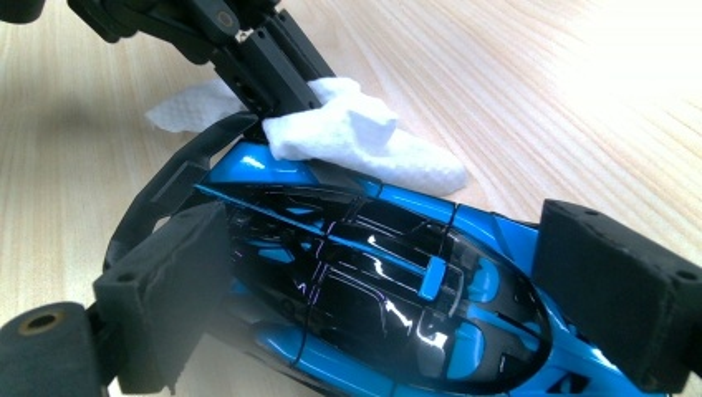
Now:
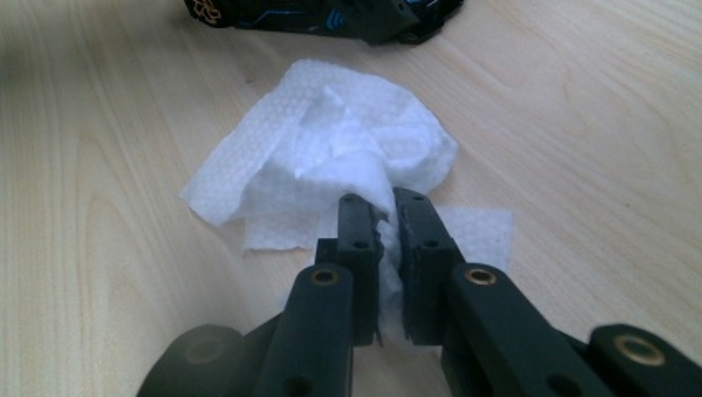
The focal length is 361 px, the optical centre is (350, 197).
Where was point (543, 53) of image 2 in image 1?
out of view
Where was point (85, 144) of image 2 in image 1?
out of view
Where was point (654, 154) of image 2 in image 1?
out of view
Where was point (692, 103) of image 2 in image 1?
out of view
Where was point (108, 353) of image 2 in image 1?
out of view
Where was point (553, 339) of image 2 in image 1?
on the gripper
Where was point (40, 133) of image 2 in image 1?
out of view
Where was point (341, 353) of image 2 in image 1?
on the gripper
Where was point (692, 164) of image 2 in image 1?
out of view
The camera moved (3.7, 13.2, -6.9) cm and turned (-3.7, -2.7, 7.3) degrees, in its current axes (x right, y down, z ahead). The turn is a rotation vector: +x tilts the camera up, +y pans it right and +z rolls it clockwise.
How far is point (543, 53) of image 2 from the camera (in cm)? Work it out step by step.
Match in image 1: out of view, so can't triangulate
Estimated depth ~ 14.4 cm
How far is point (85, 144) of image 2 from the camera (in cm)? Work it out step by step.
Match in image 1: out of view, so can't triangulate
Estimated depth ~ 16.2 cm
